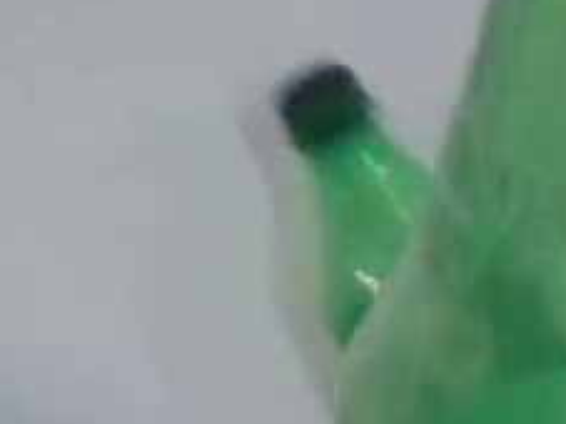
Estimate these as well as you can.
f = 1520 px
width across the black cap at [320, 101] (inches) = 1.0
